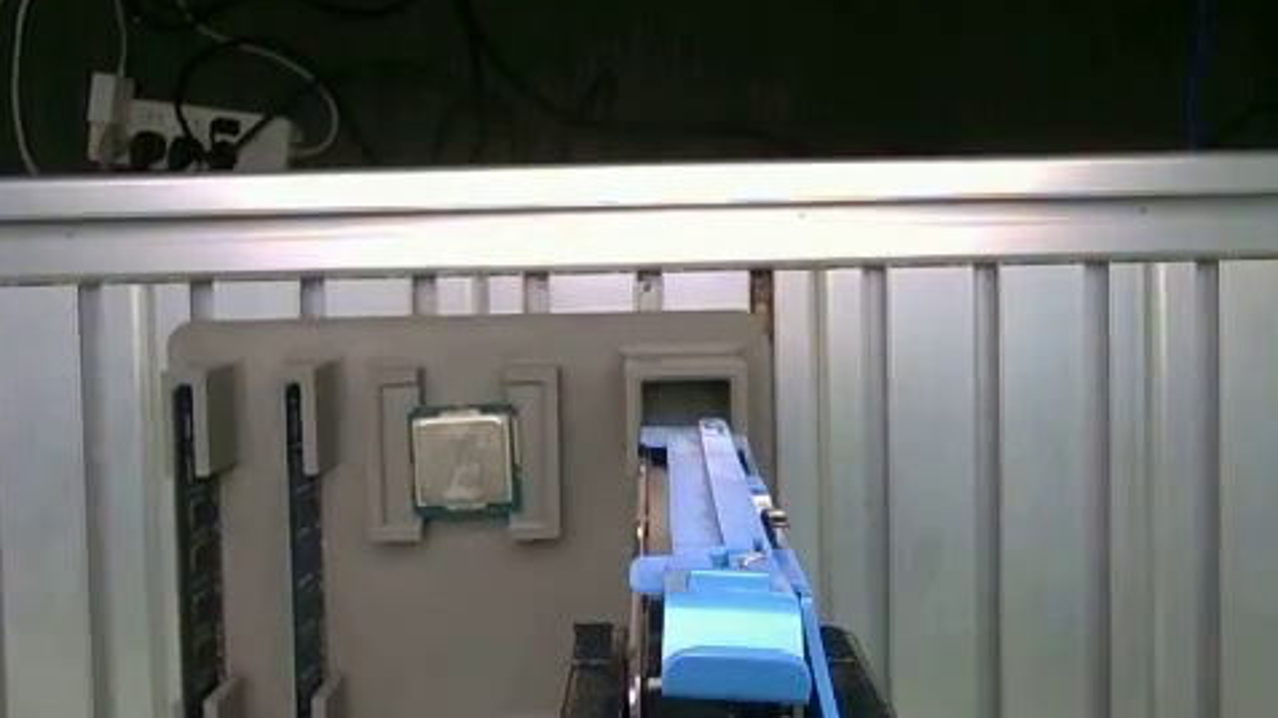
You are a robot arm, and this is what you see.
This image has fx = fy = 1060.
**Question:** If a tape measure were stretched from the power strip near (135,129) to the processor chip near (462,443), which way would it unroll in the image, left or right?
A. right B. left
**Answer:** A

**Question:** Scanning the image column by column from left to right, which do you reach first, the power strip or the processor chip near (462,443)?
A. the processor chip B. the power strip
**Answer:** B

